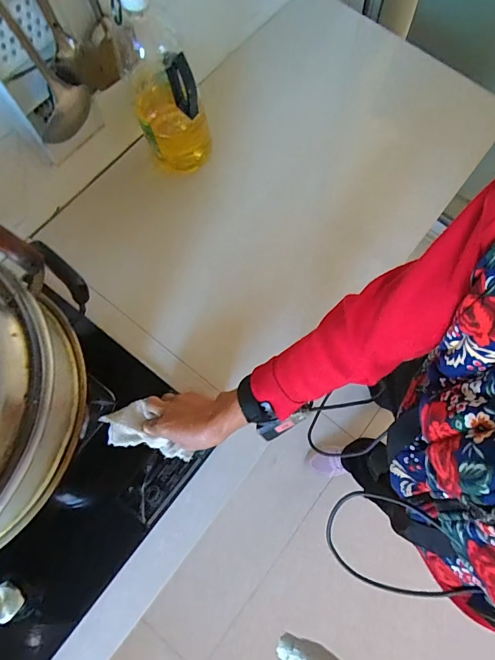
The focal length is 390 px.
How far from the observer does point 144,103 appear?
626mm

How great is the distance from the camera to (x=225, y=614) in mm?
1214

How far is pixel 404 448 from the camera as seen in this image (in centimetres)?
43.0

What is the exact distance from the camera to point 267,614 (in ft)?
3.942

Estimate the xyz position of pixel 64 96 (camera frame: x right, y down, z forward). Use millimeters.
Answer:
(-224, -294, 504)

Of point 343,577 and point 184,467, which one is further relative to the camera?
point 343,577

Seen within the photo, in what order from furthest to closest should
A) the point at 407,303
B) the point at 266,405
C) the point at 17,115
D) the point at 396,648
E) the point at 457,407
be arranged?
the point at 396,648, the point at 17,115, the point at 266,405, the point at 407,303, the point at 457,407

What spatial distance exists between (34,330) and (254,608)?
1190 mm

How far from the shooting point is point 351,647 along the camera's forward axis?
45.38 inches

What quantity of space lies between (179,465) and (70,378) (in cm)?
22.5

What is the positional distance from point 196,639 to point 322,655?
94.6 centimetres

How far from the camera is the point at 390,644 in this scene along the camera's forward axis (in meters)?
1.135

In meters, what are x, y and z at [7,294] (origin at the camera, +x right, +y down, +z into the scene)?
(-0.218, -0.035, 0.389)

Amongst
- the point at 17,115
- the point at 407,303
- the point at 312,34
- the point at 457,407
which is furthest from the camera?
the point at 312,34

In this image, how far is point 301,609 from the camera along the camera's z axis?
3.931 ft

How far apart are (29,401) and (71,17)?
46.2cm

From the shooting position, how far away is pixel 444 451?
0.261m

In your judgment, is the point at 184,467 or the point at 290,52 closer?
the point at 184,467

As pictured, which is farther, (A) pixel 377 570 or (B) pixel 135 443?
(A) pixel 377 570

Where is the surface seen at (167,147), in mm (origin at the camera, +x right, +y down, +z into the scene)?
(-131, -313, 670)

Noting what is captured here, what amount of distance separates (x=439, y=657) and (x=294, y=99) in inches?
62.19

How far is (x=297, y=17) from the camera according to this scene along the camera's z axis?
2.646ft

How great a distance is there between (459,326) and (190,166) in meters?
0.599
